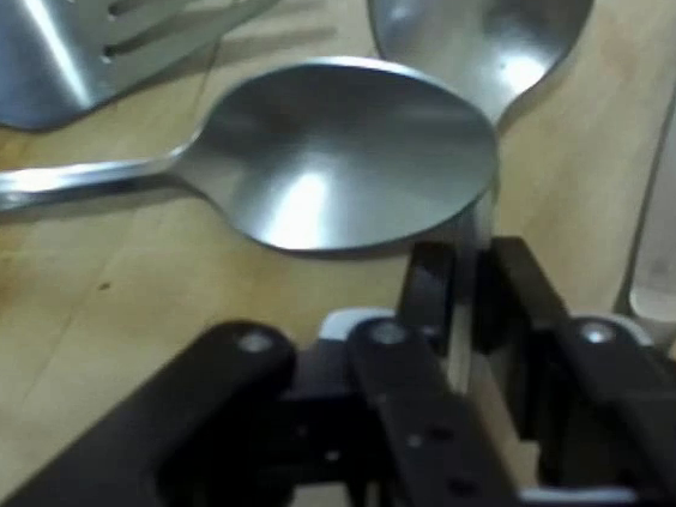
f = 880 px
1. How far into the scene is the fork near column 38, row 58, counting from the camera in inches? Digits only.
5.8
2. How far into the scene is pixel column 60, row 379, counting from the camera in inches? Digits only.
6.8
3. How far into the scene is pixel column 434, row 295, counting from the camera in inches? Digits only.
5.7
4. How far into the scene is pixel column 634, row 42, counting from the camera in inches? Digits only.
6.9
